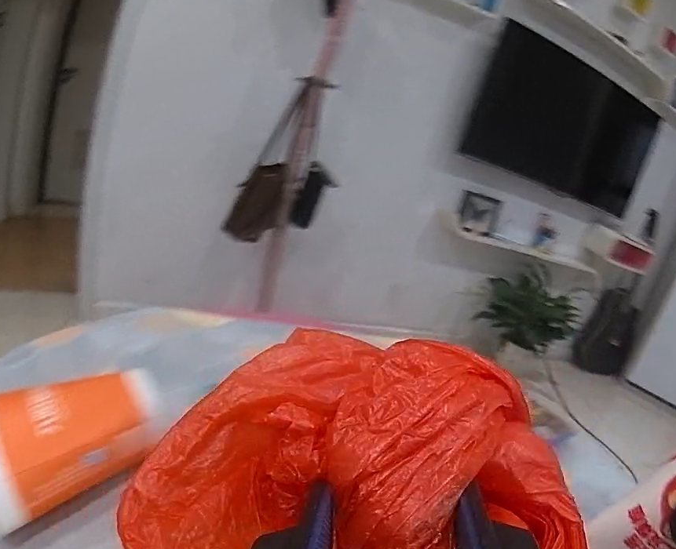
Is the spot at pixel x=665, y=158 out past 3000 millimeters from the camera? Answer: No
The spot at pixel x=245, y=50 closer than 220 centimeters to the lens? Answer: Yes
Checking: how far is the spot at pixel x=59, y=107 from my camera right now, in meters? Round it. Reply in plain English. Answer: Relative to the camera, the spot at pixel x=59, y=107 sits at a depth of 2.65 meters.
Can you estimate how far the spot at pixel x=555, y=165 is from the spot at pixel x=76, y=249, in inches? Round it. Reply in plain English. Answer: Between the spot at pixel x=76, y=249 and the spot at pixel x=555, y=165, the distance is 93 inches.
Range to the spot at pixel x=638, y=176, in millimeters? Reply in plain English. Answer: The distance from the camera to the spot at pixel x=638, y=176 is 2076 millimeters.
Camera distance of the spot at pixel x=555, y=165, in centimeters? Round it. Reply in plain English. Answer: Relative to the camera, the spot at pixel x=555, y=165 sits at a depth of 194 centimeters.
